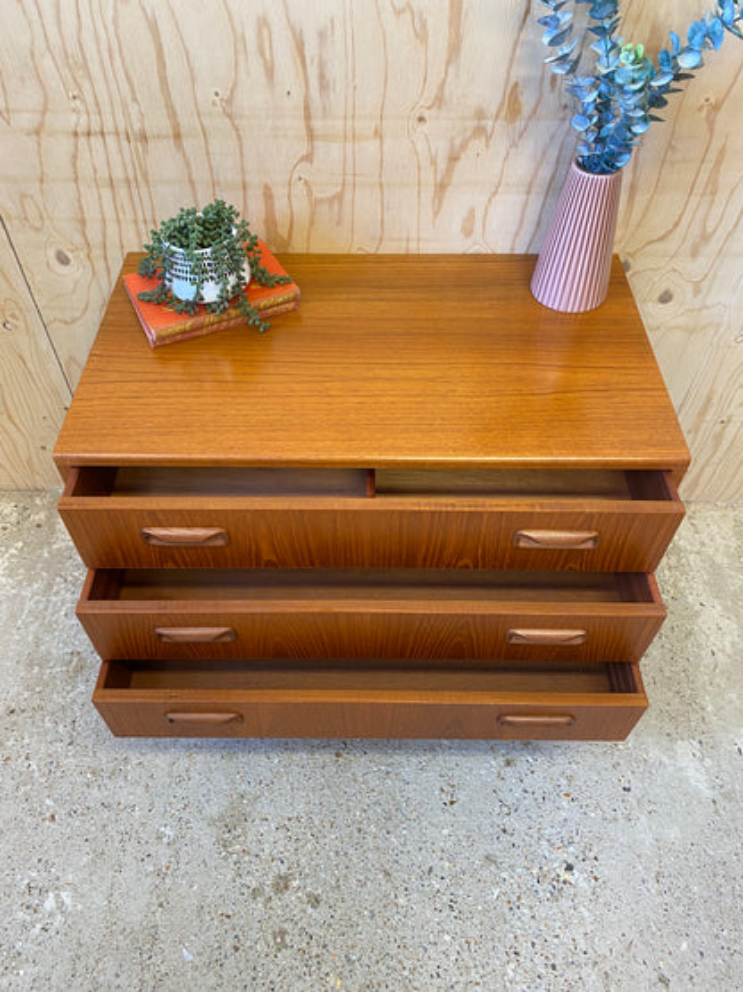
Please determine whether the surface at x=722, y=678 is closer to the camera than the orange book located at x=204, y=320. Reply YES or NO.
=> NO
Report the depth value at the surface at x=561, y=399. (in feet) A rough figure will do.
=> 5
In this picture, how far from the camera is the teak chest of drawers located at x=377, y=508, in feet? A rough figure will do.
=> 5
Say the depth of the open drawer located at x=370, y=515. (in feet) A rough figure will do.
=> 5
Can you tell if the pink ribbed vase is more than 7ft away from the camera? Reply YES or NO.
=> NO
How far is the surface at x=618, y=342 from me, looking through this camera, in feet? A rough figure will do.
=> 5
Estimate the distance that separates the pink ribbed vase located at x=579, y=243 and the orange book located at x=204, y=320. (in feet) A rough figure will do.
=> 2
